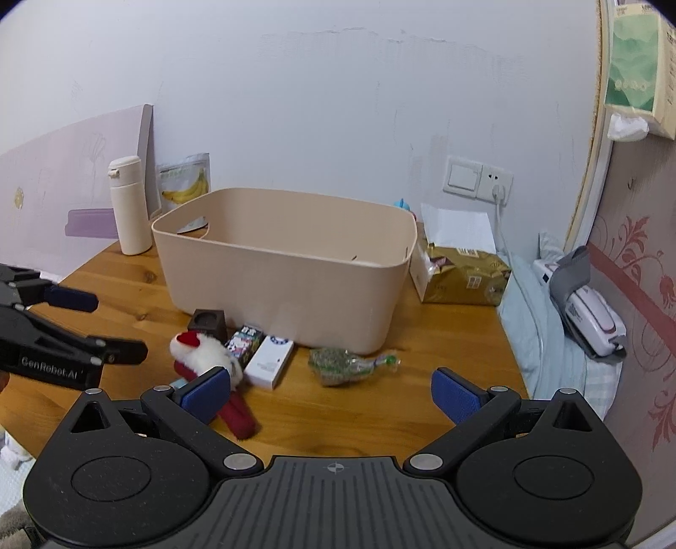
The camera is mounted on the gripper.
The estimated distance from the green packet at (343, 361) to the gold packet at (465, 274) is 0.23 m.
The range from the camera to the gold packet at (465, 274) is 0.41 m.
The Euclidean distance from pixel (189, 91) to pixel (197, 116) measures 0.08 m.
The Euclidean distance from pixel (421, 106) to pixel (114, 254) measures 0.71 m.
The camera is separated from the green packet at (343, 361) by 0.29 m.
The vector from pixel (80, 202) to pixel (569, 91) has a length of 1.40 m.
Of the pair pixel (478, 400) and pixel (421, 106), the one farther out is pixel (421, 106).
